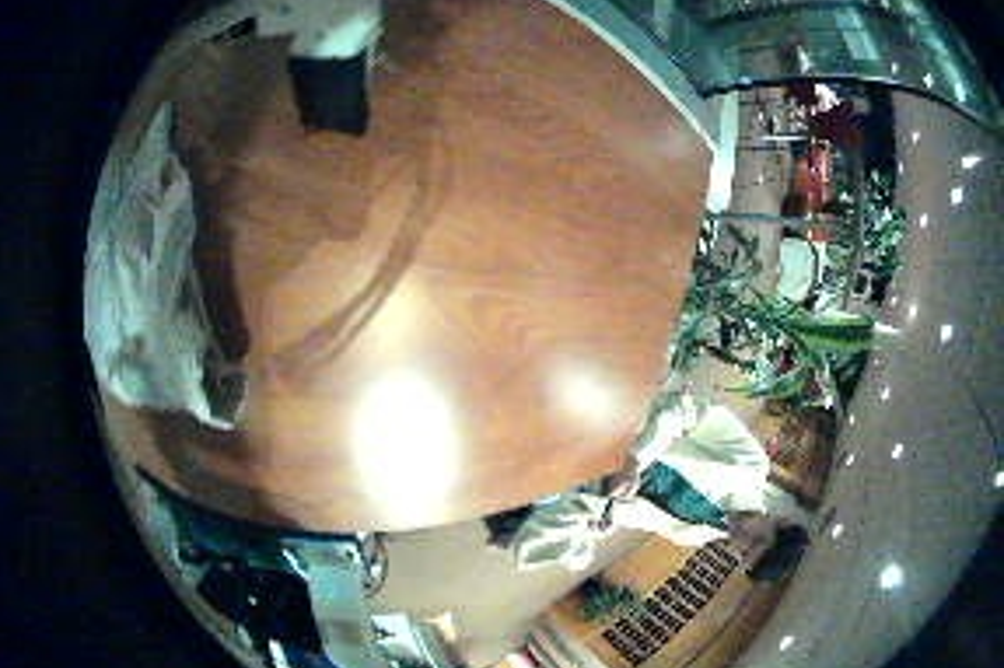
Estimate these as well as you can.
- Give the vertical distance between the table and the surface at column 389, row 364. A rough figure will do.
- About 0.00 m
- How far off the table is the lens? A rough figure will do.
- About 0.21 m
